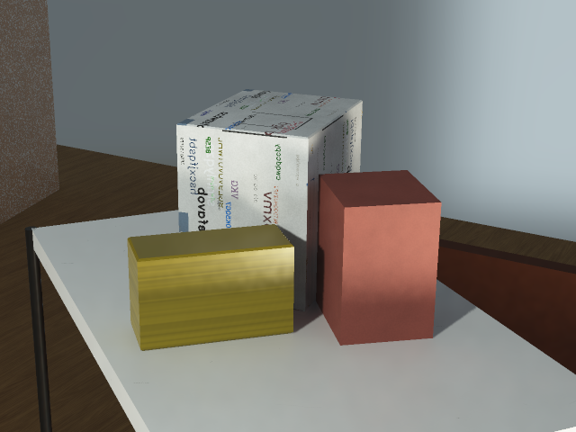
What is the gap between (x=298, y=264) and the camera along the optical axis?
1.827 ft

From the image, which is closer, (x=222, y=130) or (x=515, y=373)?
(x=515, y=373)

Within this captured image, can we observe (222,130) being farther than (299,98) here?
No

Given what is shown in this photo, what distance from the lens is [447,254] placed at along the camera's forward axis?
1.008 meters

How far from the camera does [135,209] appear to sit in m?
5.529

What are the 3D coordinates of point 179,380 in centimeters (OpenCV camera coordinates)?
(-5.1, 7.8, 49.0)

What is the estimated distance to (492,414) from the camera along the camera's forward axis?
0.463 m

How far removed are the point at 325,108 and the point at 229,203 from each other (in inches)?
3.29

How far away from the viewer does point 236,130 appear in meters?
0.546

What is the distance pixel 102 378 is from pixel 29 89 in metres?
2.192

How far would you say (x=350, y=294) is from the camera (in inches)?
20.41

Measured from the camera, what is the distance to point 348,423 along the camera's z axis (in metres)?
0.455

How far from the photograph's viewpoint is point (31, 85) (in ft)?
17.826

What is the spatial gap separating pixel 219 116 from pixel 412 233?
133 millimetres

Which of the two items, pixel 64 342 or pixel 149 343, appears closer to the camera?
pixel 149 343

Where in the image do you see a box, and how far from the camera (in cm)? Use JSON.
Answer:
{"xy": [266, 167], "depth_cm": 54.6}

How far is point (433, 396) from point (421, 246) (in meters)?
0.079

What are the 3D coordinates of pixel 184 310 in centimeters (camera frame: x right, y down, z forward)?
(-5.2, 4.7, 51.6)
